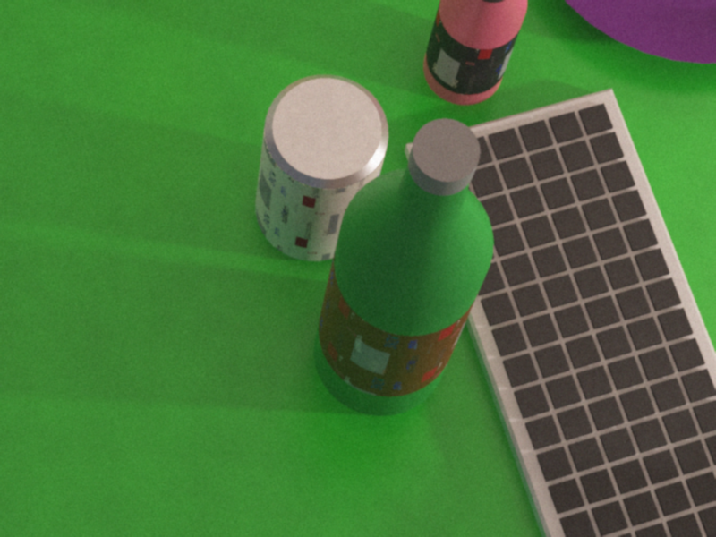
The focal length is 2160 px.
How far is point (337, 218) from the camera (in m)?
1.183
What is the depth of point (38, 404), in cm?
120.6
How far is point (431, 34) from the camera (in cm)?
125.6
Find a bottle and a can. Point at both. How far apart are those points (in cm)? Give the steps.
Bottle: pixel (404, 276), depth ≈ 102.8 cm
Can: pixel (317, 162), depth ≈ 113.8 cm
Offset across the image ≈ 7.4 cm
Depth offset = 113.8 − 102.8 = 11.0 cm
Distance = √(offset across the image² + depth offset²) = √(7.4² + 11.0²) = 13.3 cm
